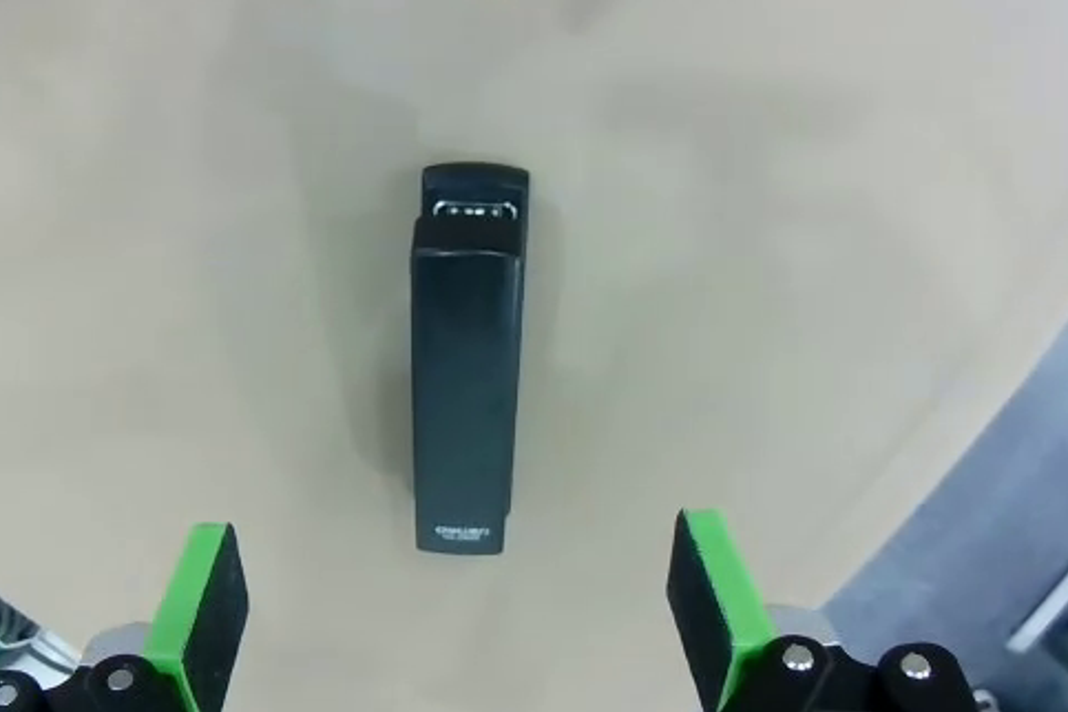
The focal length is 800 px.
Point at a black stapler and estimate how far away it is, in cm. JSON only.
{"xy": [472, 226], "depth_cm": 19.9}
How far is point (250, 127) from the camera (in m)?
0.24
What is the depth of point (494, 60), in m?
0.23
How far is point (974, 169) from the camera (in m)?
0.23
